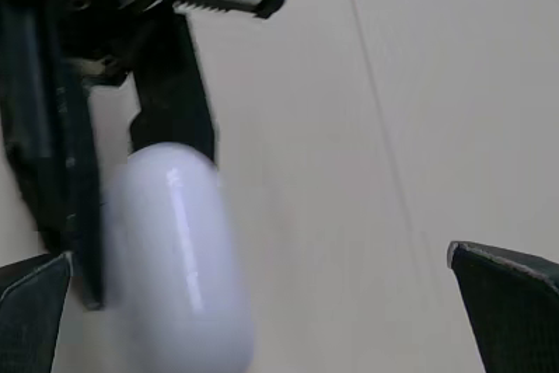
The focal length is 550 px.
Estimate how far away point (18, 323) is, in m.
0.077
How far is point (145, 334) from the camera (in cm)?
10.2
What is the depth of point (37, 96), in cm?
12.2
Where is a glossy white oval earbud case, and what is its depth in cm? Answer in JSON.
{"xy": [175, 327], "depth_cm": 9.9}
